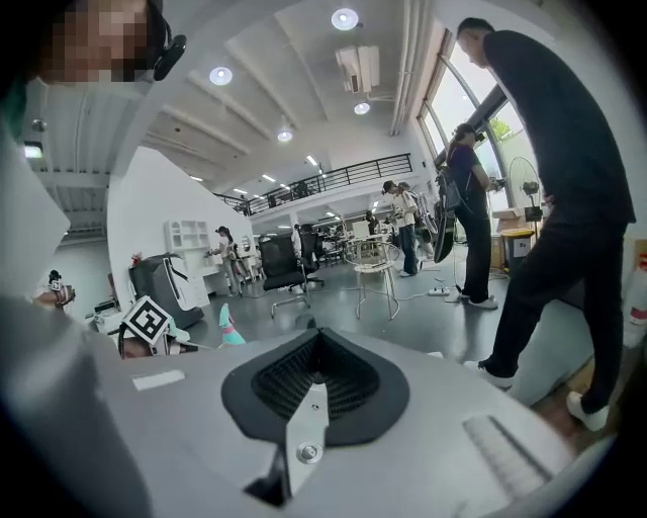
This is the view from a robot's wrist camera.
Does the spot at (249, 241) lie beyond 2 metres of the camera?
yes
Give me the range from the camera to the spot at (384, 296). Measure in metres.
1.70 metres
Which is at less depth: the spot at (377, 125) or the spot at (194, 339)?
the spot at (194, 339)
Camera-to-spot at (215, 297) range? Measure in metres.
3.03 metres
From the camera, how far is the spot at (381, 282)? Measure in metres.
2.18 metres
What's the camera depth reading for the spot at (455, 311)? Measure in metres.
1.01 metres
